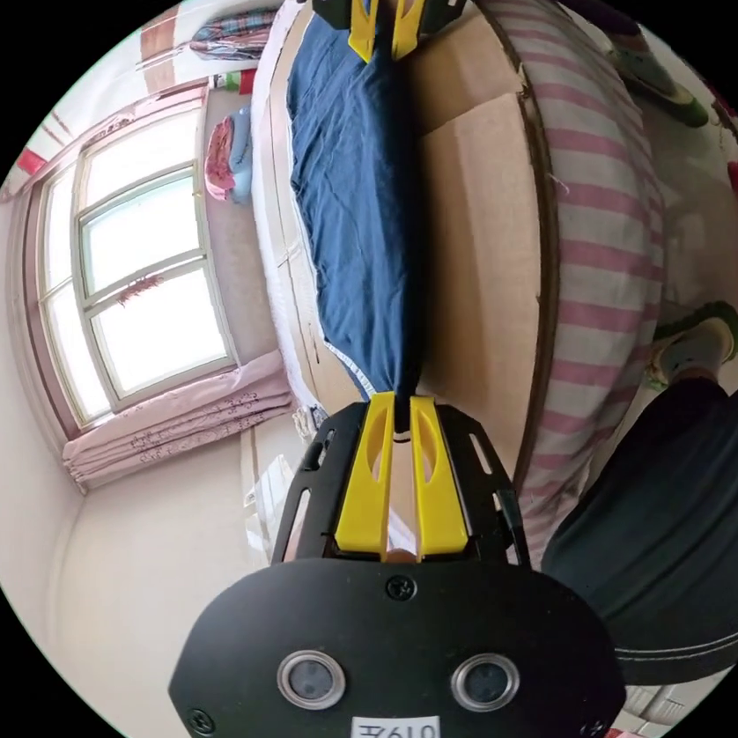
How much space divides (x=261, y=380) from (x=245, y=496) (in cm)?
151.6

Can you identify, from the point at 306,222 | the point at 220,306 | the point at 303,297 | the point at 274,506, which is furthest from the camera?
the point at 220,306

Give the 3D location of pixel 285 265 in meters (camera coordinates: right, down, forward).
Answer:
(-0.392, -0.486, 1.088)

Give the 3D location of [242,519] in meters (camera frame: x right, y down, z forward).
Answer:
(-1.180, 1.306, 1.824)

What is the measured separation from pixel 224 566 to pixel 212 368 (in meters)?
2.675

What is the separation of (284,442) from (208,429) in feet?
4.215

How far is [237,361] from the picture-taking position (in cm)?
309.4

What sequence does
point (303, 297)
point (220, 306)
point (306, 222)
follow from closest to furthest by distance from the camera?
point (306, 222), point (303, 297), point (220, 306)

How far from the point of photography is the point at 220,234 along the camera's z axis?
2.559 metres

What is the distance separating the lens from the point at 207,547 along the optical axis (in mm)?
1550

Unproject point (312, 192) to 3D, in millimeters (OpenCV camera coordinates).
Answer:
(-113, -336, 405)

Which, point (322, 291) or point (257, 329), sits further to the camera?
point (257, 329)

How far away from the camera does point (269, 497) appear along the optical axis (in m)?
2.017

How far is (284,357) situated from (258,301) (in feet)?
2.752

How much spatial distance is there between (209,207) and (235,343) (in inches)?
70.91

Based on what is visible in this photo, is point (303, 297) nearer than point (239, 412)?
Yes

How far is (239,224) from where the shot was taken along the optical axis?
2590 mm

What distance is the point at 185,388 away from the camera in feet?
9.291

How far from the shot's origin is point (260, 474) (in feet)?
7.732

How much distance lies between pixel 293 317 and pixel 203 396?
2.508 m

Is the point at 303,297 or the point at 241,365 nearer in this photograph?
the point at 303,297

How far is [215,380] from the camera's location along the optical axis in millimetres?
2950

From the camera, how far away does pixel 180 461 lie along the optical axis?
2722mm
